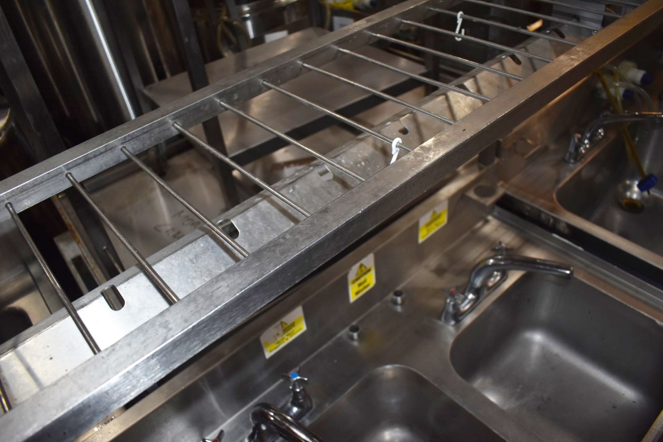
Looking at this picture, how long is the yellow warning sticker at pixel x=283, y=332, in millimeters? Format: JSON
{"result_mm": 84}
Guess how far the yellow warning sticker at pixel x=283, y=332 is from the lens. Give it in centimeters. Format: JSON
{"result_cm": 108.0}
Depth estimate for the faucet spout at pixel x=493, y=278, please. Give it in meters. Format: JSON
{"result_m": 1.234}
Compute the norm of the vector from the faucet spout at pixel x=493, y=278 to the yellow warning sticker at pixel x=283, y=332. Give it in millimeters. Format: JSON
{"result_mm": 399}
